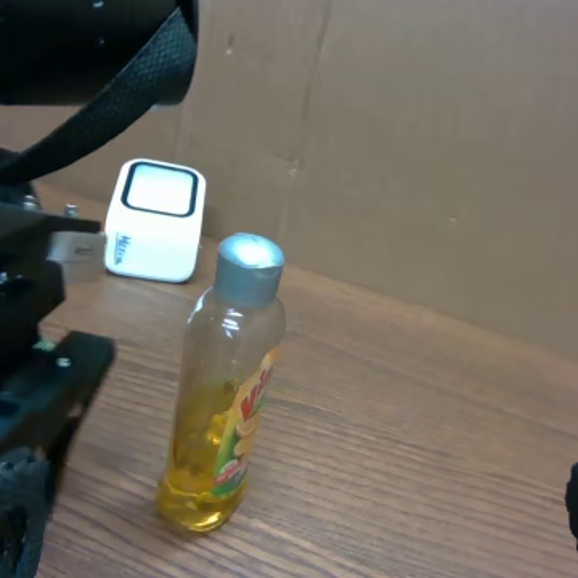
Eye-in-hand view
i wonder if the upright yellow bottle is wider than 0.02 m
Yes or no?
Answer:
yes
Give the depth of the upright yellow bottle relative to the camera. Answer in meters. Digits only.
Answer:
0.247
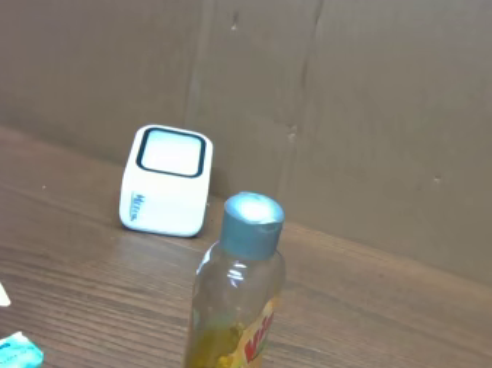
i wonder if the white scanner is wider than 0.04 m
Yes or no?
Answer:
yes
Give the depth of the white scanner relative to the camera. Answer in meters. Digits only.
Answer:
0.506
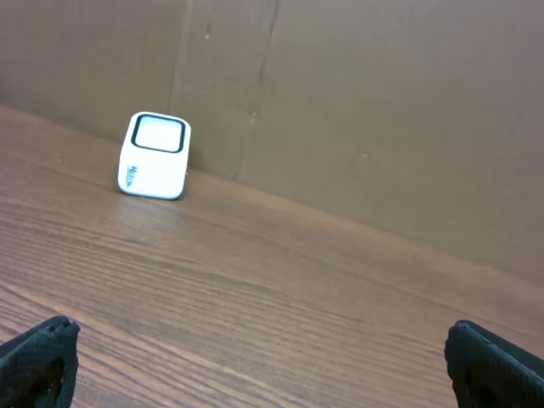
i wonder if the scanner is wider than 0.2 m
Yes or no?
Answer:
no
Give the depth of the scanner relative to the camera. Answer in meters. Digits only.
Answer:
0.507
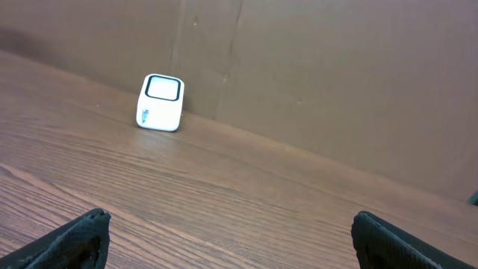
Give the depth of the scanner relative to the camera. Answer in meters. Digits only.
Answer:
0.505
